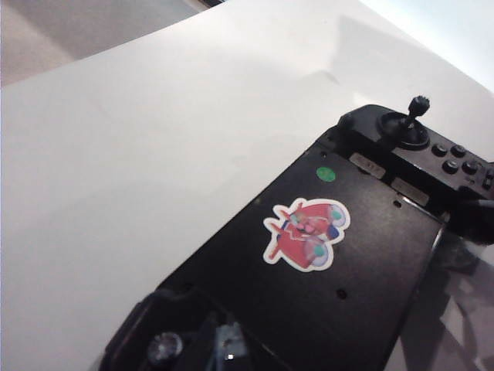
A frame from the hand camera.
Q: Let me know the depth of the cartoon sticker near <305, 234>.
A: It's 0.154m away.
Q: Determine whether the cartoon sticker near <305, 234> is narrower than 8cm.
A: Yes.
